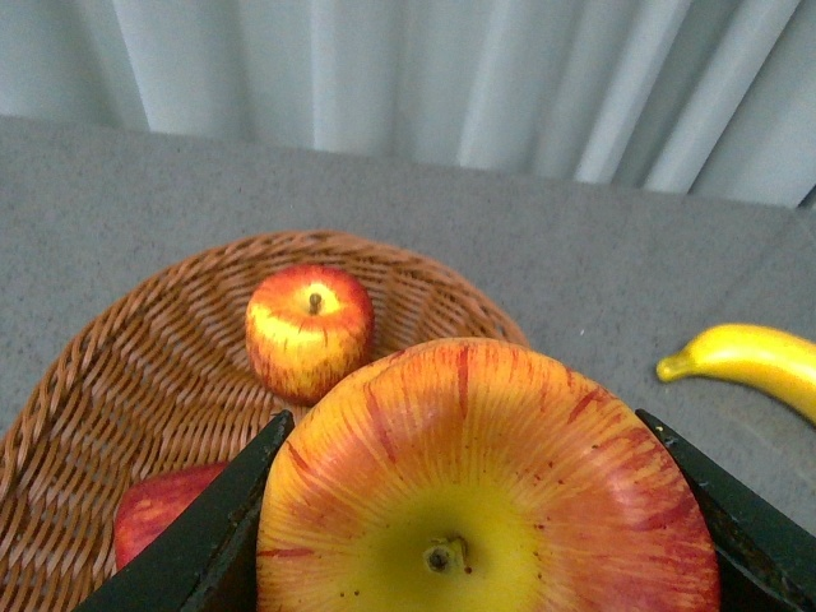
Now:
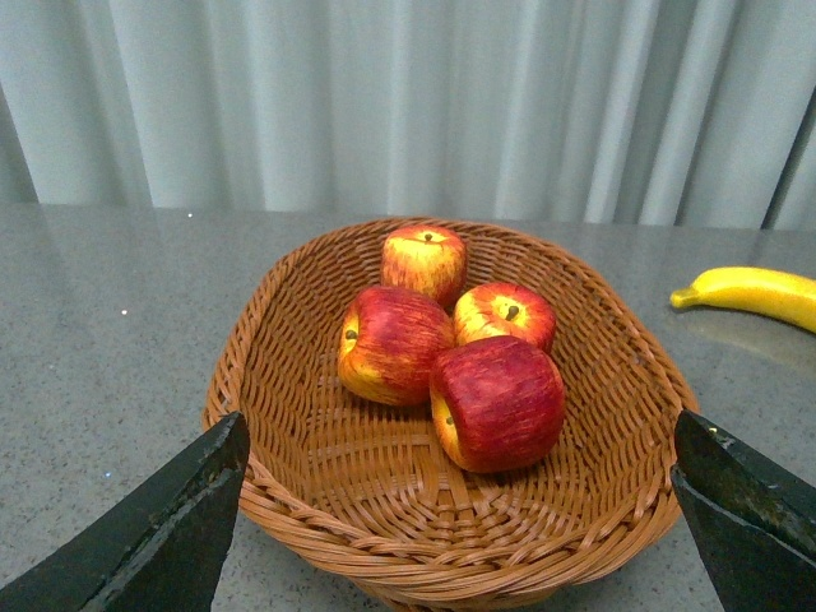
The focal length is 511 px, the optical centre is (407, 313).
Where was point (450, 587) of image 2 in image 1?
out of view
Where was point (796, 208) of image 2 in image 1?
out of view
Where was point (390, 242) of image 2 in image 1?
[252, 313]
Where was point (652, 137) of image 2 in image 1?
[689, 71]
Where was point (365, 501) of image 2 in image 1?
out of view
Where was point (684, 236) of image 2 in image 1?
[698, 215]
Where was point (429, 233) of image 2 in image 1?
[317, 291]
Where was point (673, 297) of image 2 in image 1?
[661, 368]
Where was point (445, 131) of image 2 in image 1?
[398, 37]
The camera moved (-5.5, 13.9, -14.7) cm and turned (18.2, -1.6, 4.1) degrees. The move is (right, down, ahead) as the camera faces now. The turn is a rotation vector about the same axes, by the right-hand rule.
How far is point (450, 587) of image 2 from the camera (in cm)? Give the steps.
Match in image 1: out of view, so can't triangulate
Depth ≈ 15.7 cm
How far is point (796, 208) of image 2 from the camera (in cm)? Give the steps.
Match in image 1: out of view, so can't triangulate
Depth ≈ 65.4 cm
